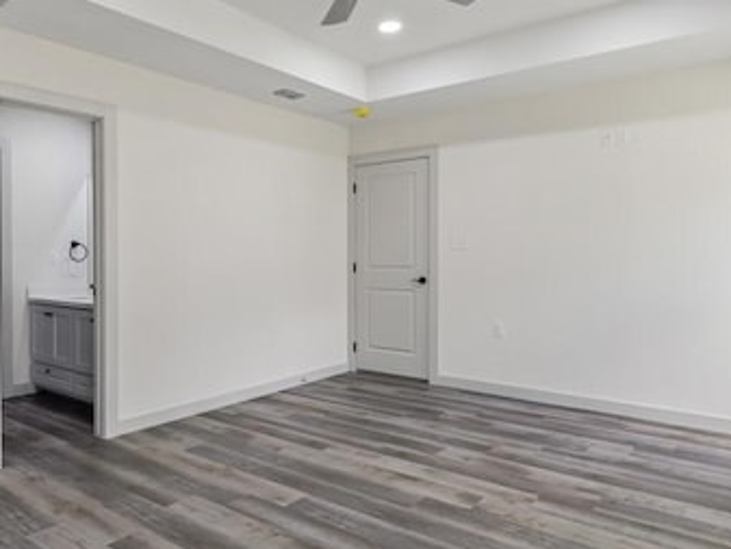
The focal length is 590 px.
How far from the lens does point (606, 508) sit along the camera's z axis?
2.97m

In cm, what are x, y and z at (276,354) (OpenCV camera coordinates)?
(-81, 70, 519)

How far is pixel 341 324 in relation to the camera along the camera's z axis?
6.00 metres

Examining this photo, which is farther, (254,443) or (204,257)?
(204,257)

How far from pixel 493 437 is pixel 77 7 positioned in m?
3.59

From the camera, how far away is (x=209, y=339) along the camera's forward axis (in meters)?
4.53

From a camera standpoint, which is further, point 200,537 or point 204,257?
point 204,257

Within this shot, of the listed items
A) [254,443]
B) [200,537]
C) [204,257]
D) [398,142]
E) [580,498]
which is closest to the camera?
[200,537]

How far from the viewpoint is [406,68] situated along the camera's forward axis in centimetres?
477

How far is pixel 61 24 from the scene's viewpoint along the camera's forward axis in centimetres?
315

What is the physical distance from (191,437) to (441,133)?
11.1 ft

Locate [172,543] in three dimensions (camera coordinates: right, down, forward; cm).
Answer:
(-83, 113, 247)

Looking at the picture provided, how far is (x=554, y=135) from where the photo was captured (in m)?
4.82

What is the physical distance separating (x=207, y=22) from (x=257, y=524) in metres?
2.85

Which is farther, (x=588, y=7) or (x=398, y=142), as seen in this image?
(x=398, y=142)

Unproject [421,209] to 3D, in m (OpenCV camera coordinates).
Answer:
(0.50, -0.62, 5.60)

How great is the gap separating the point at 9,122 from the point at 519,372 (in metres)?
4.77

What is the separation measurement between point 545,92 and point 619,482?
9.78ft

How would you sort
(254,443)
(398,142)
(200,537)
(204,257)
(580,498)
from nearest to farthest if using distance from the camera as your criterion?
(200,537)
(580,498)
(254,443)
(204,257)
(398,142)

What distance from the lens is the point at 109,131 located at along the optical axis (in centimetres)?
374

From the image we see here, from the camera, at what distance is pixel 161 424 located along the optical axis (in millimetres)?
4122

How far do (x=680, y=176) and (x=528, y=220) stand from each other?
3.62 feet

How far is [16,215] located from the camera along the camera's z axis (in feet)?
15.8
